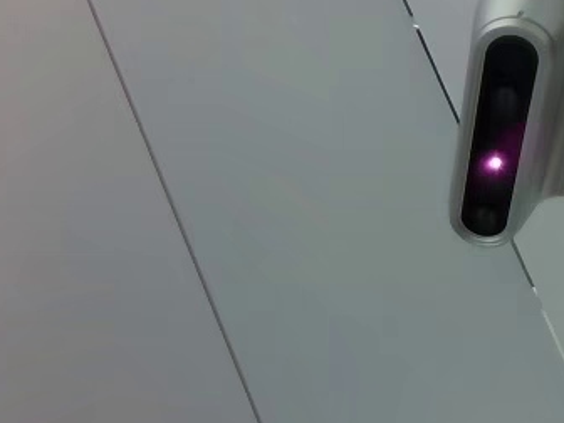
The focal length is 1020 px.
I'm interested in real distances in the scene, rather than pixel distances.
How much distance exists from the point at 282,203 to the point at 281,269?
0.053 meters

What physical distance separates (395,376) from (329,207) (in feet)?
0.446

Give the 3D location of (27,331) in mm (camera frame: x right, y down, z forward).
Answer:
(-130, 62, 528)

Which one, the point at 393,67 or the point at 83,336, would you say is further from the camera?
the point at 393,67

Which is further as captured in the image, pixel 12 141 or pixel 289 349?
pixel 289 349

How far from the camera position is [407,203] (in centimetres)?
85.5

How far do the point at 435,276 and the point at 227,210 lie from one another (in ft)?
0.791

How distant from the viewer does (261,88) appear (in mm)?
755

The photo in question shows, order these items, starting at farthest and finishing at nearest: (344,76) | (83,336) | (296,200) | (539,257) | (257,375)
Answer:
(539,257)
(344,76)
(296,200)
(257,375)
(83,336)

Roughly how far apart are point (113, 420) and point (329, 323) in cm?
21.2

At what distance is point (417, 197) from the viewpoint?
34.33 inches

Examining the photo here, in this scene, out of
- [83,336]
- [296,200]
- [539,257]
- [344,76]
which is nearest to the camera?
[83,336]

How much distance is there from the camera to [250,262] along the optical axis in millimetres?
675

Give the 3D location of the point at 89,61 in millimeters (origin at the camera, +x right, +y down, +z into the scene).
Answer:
(-116, -91, 634)

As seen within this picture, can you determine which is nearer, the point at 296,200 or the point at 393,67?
the point at 296,200

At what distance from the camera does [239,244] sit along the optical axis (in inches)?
26.50

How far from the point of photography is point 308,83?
0.805 m

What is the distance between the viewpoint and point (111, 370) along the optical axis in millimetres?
557

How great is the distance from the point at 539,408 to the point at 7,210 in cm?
54.0

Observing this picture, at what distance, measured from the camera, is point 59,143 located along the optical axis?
1.936ft

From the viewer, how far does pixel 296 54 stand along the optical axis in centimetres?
80.7

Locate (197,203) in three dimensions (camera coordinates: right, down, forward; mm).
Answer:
(-54, -5, 657)

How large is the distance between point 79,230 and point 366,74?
378 millimetres
